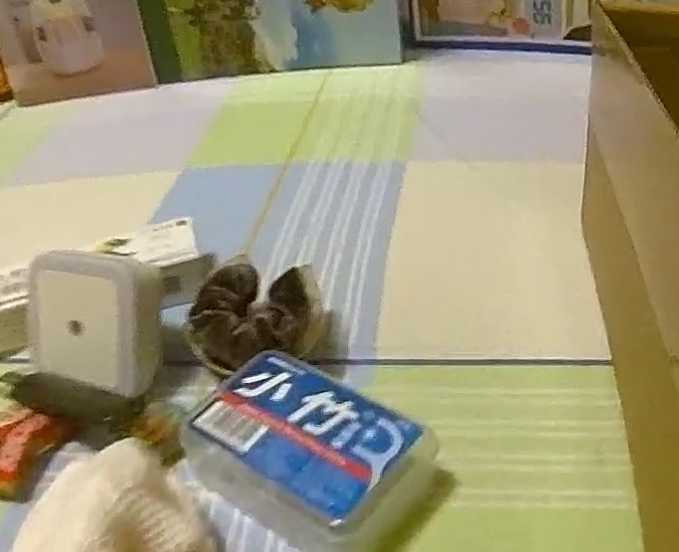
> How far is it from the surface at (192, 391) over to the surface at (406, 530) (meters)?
Around 0.12 m
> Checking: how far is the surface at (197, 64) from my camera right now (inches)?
Around 23 in
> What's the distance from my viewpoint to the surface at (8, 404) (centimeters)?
Around 33 cm
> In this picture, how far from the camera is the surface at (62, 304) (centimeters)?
Around 32 cm
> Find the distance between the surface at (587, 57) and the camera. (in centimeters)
Around 58 cm
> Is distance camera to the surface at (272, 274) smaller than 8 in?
No
